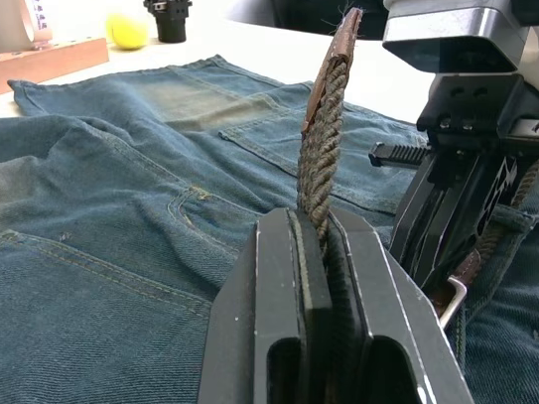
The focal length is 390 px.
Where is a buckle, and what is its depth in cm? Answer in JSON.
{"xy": [449, 300], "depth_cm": 17.6}
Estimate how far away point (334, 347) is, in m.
0.065
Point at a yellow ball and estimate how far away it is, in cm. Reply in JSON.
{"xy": [127, 29], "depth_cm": 61.9}
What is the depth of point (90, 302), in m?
0.189
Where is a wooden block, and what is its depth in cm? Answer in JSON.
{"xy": [34, 67], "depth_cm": 48.0}
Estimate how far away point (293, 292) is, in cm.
6.2
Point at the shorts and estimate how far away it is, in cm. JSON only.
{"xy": [112, 240], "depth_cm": 22.4}
